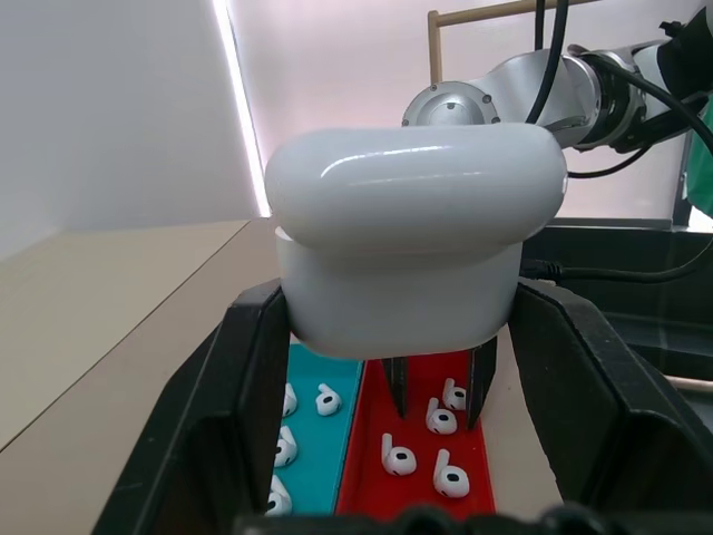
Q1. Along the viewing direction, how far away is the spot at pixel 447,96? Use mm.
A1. It's 253 millimeters away.

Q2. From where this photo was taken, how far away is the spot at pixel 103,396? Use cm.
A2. 33.3 centimeters, roughly.

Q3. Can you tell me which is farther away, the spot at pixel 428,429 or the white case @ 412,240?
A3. The spot at pixel 428,429 is further away.

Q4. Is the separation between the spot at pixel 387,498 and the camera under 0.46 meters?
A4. Yes

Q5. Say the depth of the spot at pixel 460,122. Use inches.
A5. Maybe 9.9 inches.

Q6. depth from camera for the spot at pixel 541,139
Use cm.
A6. I'd estimate 7.4 centimeters.

